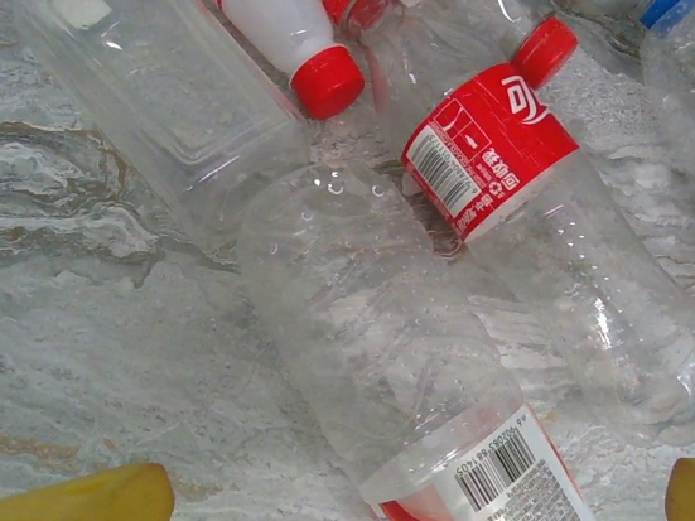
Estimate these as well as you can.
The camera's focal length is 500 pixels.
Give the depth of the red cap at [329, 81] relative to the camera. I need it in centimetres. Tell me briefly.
21.7 centimeters, roughly.
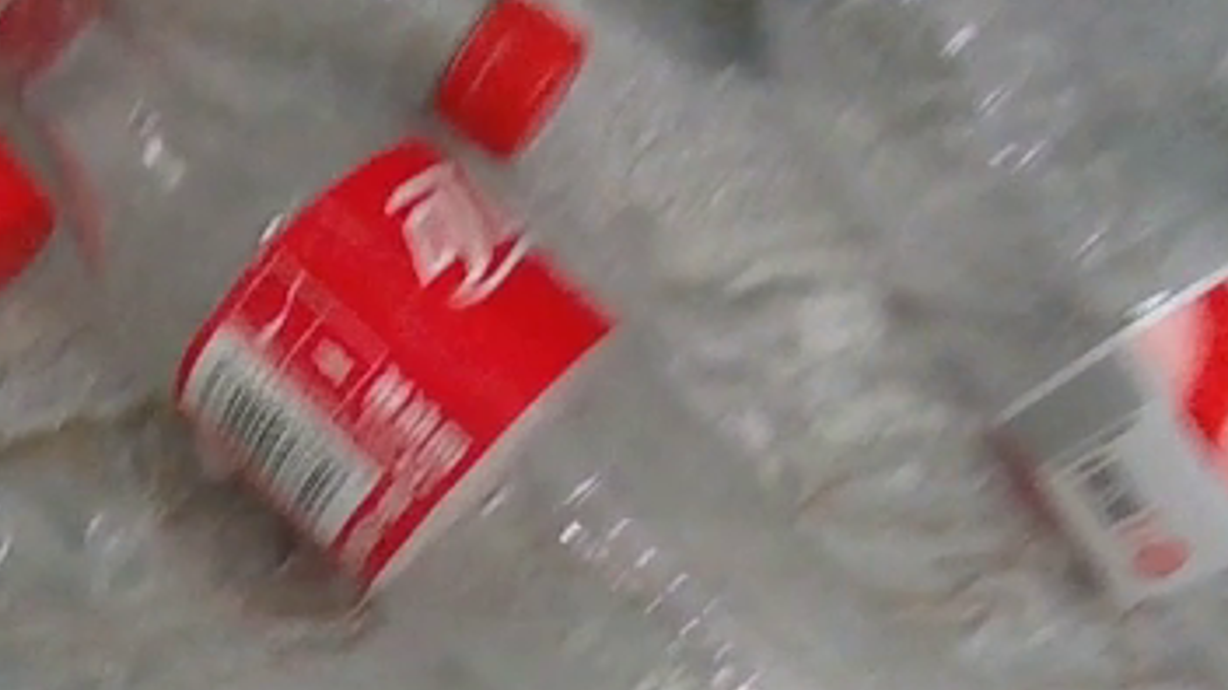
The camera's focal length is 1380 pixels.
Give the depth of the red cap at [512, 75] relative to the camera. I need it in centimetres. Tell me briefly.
25.0 centimeters, roughly.
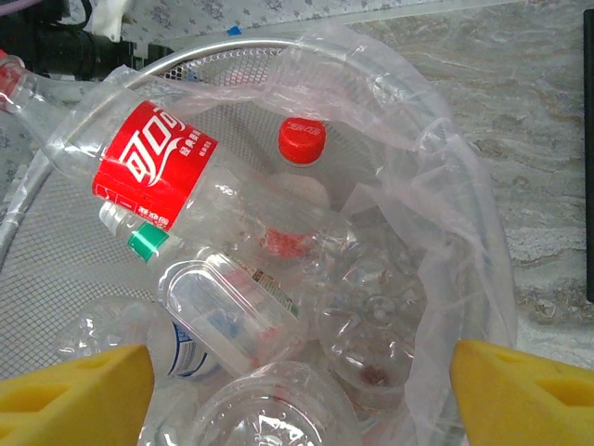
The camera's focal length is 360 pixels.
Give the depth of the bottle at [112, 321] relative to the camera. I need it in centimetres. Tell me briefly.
20.1 centimeters, roughly.
